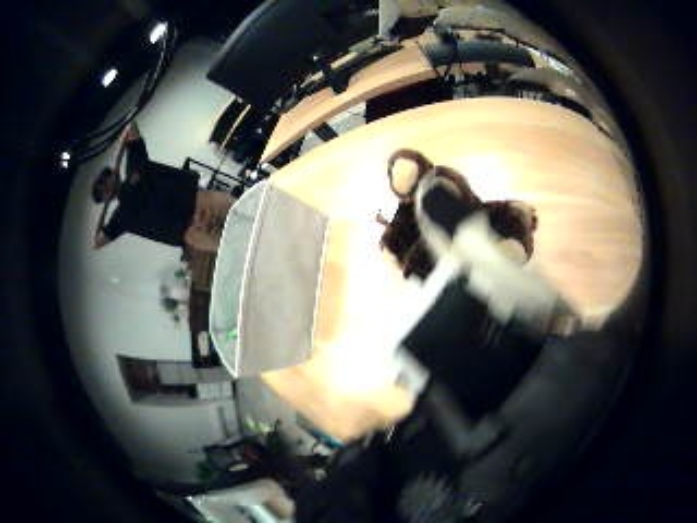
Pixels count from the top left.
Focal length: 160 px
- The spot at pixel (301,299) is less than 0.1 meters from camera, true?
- No
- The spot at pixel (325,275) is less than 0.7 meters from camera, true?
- Yes
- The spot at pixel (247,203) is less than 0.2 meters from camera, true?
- No
